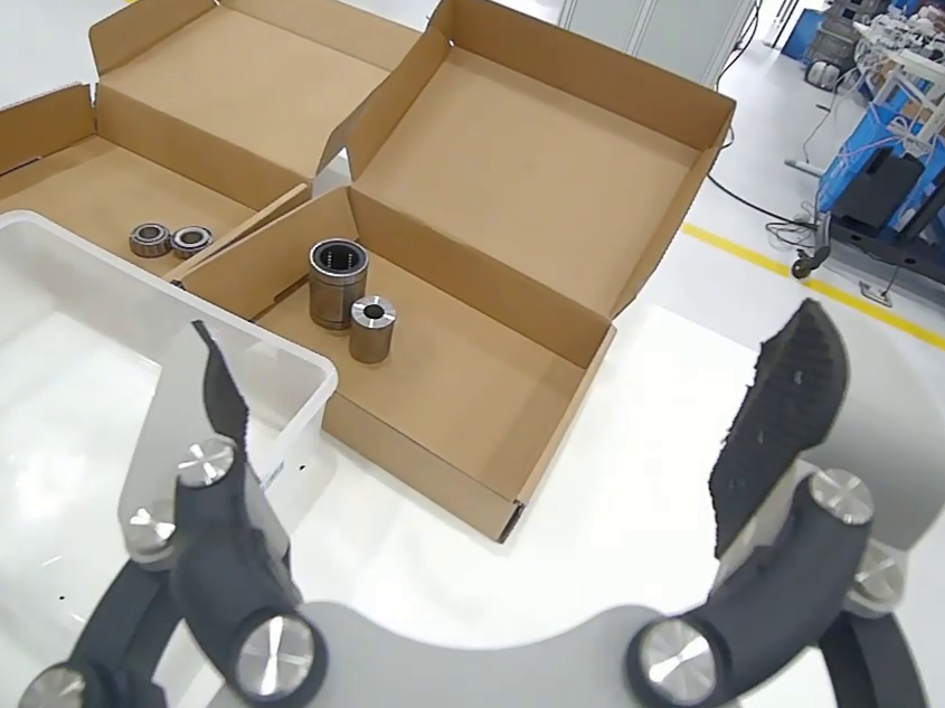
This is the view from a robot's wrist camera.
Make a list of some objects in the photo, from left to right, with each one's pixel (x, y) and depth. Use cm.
- metal cylinder: [148, 239], 50.9 cm
- metal cylinder: [338, 273], 45.7 cm
- metal cylinder: [372, 318], 47.2 cm

